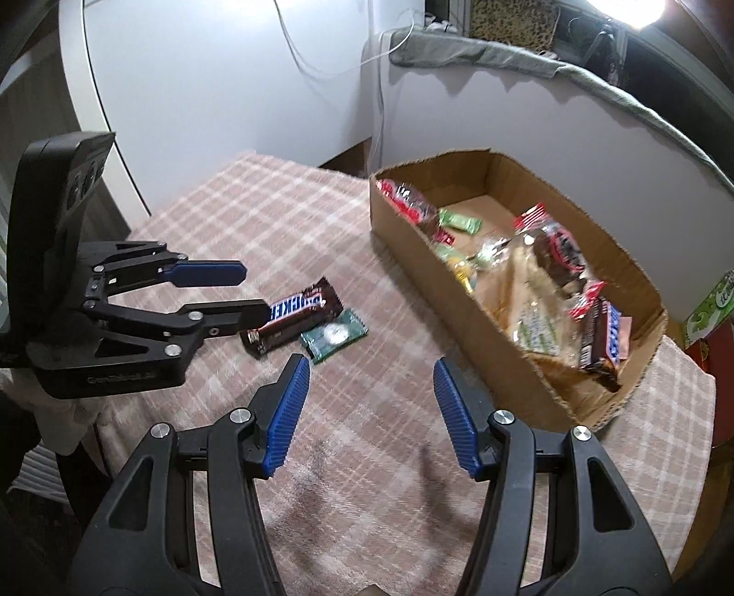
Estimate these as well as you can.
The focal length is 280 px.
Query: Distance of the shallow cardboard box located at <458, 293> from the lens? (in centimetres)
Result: 16.7 cm
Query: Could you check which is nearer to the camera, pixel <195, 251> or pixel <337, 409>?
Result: pixel <337, 409>
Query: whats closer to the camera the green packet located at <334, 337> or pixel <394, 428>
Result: pixel <394, 428>
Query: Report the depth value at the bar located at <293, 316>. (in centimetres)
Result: 20.3 cm
